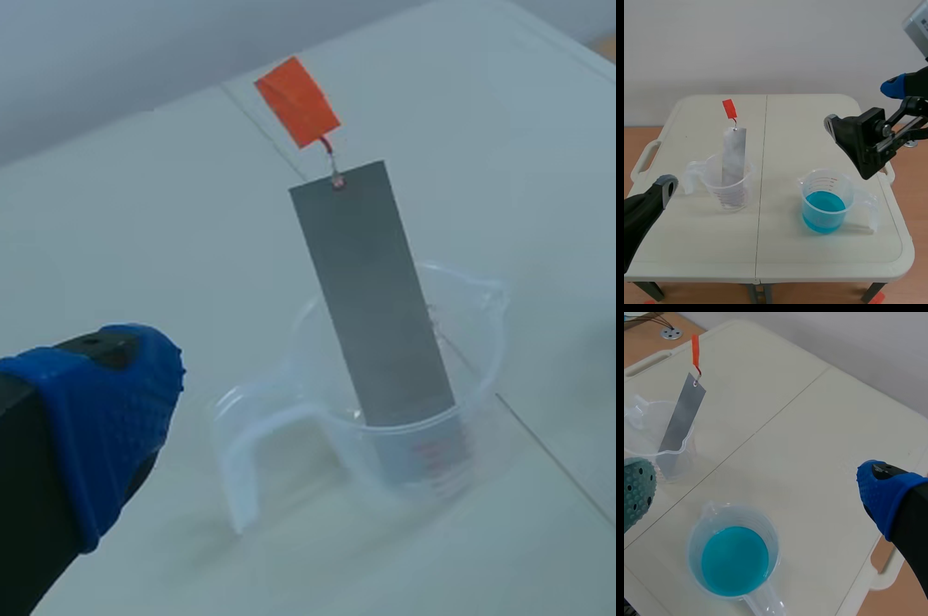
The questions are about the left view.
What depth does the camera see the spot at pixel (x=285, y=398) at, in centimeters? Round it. 34 centimeters.
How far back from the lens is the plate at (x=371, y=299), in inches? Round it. 13 inches.
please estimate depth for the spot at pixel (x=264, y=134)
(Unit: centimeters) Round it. 58 centimeters.
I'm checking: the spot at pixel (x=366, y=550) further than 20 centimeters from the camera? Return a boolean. True
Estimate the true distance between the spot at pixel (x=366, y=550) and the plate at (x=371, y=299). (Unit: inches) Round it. 5 inches.
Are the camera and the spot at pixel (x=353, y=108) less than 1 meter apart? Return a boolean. True
